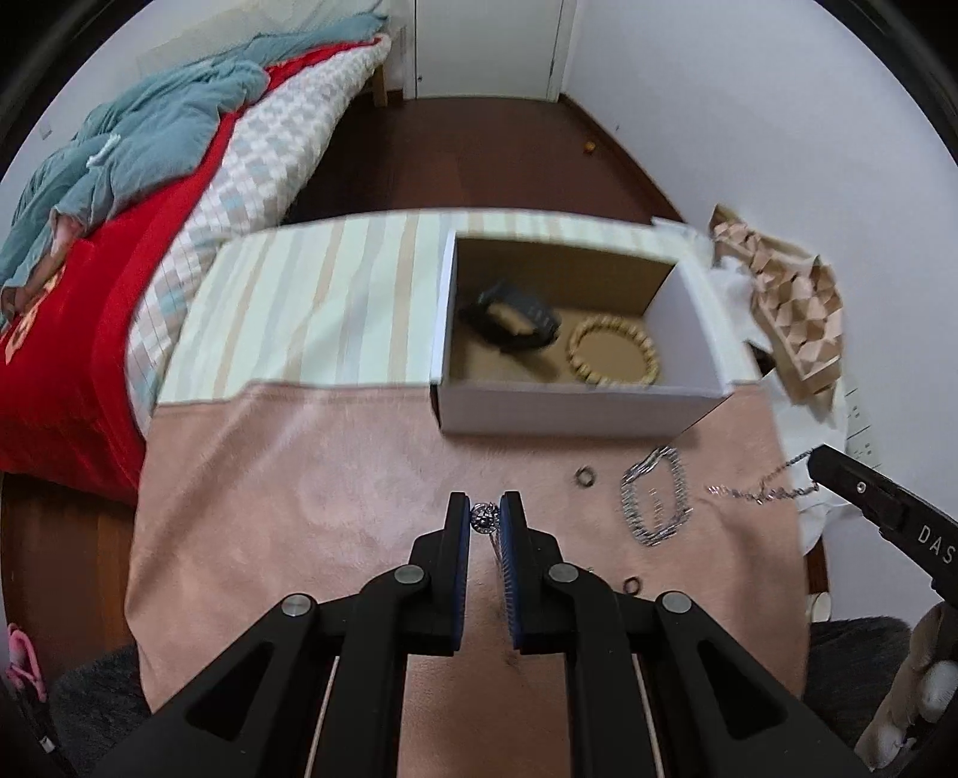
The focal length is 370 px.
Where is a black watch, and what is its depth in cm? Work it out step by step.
Pixel: (543, 319)
Edge pixels: (479, 294), (545, 346)
Apparent span = sqrt((545 - 479)**2 + (346 - 294)**2) = 84 px
True span ~ 5.5 cm
Distance from the camera = focal length * true span / apparent span = 370 * 5.5 / 84 = 24.2 cm
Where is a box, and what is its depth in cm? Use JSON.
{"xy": [484, 390], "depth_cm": 18.6}
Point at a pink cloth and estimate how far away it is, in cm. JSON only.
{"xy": [270, 492], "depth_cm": 21.6}
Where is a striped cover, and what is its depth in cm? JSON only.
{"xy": [324, 303], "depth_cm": 27.9}
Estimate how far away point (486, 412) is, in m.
0.21
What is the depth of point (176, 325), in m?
0.26
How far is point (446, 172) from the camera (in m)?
1.15
